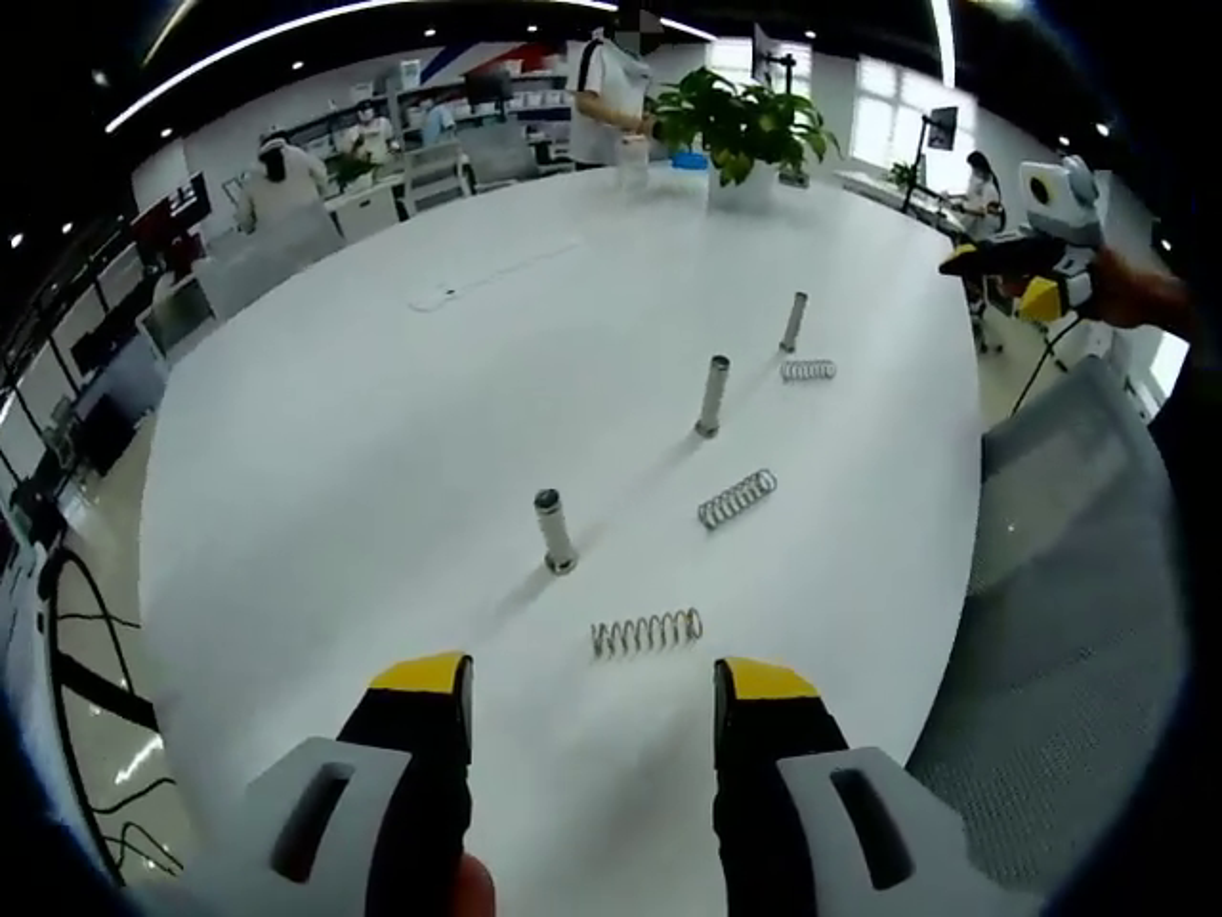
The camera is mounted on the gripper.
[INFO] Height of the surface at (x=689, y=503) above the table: 0 cm
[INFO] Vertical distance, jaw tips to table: 7 cm
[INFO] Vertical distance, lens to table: 19 cm
